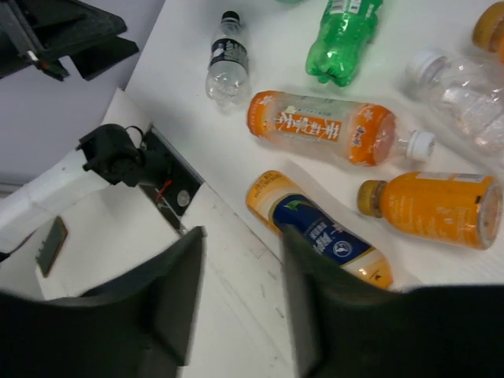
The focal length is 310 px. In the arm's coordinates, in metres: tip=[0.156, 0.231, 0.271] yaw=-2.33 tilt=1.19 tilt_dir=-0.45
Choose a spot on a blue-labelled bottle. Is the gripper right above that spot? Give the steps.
Blue-labelled bottle: pixel (315, 228)
Spot straight below the gripper: (387, 244)
Error right in the image ≈ -0.058 m
Error up in the image ≈ 0.017 m
Image right, in the arm's axes = (cos(yaw), sin(yaw)) = (cos(-2.33), sin(-2.33)) = (-0.688, -0.725)
Image up, in the arm's axes = (-sin(yaw), cos(yaw)) = (0.725, -0.688)
Move = error right × image right + error up × image up = -0.058 × (-0.688, -0.725) + 0.017 × (0.725, -0.688) = (0.052, 0.030) m
New position = tip + move = (0.156, 0.231) + (0.052, 0.030) = (0.208, 0.261) m
Distance to move = √(0.052² + 0.030²) = 0.060 m
Lined up (within 0.02 m)? 0.060 ≥ 0.02, so no
